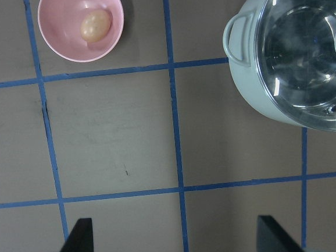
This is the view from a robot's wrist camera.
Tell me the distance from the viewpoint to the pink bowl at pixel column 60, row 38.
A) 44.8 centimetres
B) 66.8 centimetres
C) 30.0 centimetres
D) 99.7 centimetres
A)
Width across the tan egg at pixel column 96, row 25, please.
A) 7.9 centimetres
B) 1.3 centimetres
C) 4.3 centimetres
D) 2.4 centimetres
C)
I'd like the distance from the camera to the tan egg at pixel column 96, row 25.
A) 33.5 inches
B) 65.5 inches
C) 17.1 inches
C)
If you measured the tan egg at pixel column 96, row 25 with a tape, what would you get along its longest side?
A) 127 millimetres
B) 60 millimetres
B)
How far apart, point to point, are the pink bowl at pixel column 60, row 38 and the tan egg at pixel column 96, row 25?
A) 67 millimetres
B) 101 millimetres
A)
